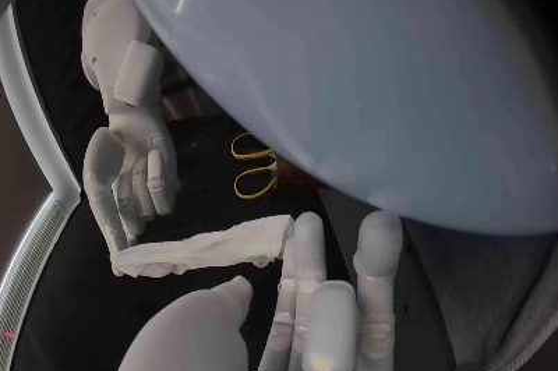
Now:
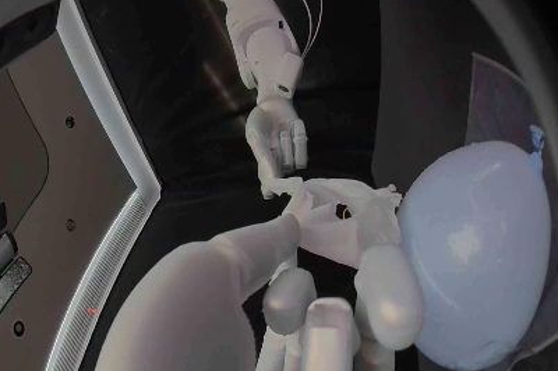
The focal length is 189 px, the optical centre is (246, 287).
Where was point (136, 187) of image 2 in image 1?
[51, 190]
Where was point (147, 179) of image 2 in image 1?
[65, 180]
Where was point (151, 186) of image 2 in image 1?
[69, 188]
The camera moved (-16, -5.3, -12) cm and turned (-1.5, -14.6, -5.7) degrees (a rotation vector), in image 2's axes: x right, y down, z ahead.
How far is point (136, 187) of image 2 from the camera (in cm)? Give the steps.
Match in image 1: (51, 190)
Lens distortion: too large to triangulate
Depth by eye: about 114.1 cm
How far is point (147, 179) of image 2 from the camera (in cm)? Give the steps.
Match in image 1: (65, 180)
Lens distortion: too large to triangulate
Depth by eye: about 120.9 cm
